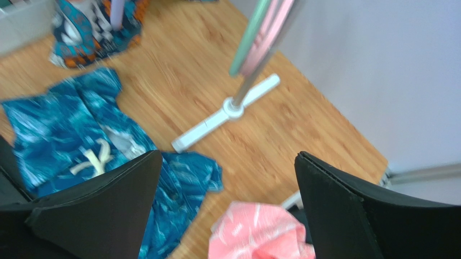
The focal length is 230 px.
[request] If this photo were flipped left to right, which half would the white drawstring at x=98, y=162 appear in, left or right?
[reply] right
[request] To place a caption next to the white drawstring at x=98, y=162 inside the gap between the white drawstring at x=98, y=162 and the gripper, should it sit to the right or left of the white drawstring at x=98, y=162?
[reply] right
